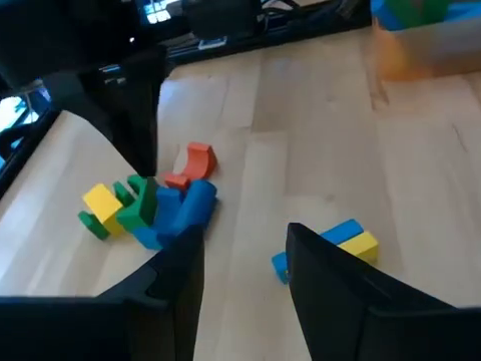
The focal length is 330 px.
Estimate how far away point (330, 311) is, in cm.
7.2
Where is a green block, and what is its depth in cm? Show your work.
Pixel: (90, 222)
Endpoints: (80, 211), (107, 238)
Apparent size = √((107 − 80)² + (238 − 211)²) = 38 px
True size ≈ 4.1 cm
Depth = focal length × true size ÷ apparent size = 330 × 4.1 ÷ 38 = 35.6 cm
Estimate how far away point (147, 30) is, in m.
0.191
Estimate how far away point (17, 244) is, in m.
0.416
